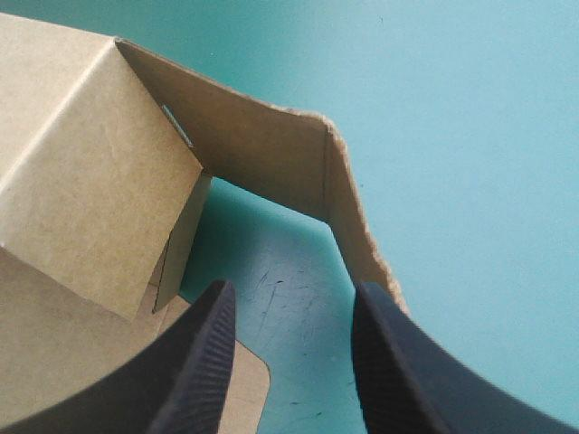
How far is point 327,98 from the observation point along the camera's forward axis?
0.415 m

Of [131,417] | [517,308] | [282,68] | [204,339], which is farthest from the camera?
[282,68]

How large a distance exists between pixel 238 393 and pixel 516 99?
346 millimetres

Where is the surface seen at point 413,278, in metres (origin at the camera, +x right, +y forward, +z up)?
(0.102, 0.364, -0.067)

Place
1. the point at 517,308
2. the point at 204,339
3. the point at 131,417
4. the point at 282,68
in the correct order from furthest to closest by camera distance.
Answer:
the point at 282,68 > the point at 517,308 > the point at 204,339 > the point at 131,417

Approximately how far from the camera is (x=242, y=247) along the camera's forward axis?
378 millimetres

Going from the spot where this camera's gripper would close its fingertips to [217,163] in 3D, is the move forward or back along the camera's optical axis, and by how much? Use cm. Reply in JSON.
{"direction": "forward", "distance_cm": 21.5}

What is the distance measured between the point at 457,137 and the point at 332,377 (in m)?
0.229

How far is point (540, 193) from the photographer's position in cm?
37.8

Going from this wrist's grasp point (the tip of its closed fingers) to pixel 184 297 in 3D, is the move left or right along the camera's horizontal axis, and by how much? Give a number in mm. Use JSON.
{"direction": "left", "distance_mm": 87}

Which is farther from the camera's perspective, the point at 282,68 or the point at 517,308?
the point at 282,68

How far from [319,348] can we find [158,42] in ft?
1.057

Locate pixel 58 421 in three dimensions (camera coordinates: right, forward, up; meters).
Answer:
(-0.031, 0.060, -0.030)

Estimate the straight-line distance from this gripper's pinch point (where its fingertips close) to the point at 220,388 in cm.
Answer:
2.8

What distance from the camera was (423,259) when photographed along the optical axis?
368 mm

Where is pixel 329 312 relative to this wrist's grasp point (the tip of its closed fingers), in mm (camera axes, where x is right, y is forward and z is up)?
(32, 237, -61)

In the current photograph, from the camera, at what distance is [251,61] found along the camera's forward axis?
0.430m

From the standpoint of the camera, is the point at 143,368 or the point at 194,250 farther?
the point at 194,250

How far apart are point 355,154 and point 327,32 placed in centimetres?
13.0

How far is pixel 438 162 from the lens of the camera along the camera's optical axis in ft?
1.284

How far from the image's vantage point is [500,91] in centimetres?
40.8

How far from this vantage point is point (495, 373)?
34.0cm

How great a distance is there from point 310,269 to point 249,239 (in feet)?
0.191

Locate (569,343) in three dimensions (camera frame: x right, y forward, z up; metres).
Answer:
(0.214, 0.344, -0.112)

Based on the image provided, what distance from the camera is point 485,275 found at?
1.187 ft

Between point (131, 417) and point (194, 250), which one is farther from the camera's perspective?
point (194, 250)

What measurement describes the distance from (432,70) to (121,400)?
41.3cm
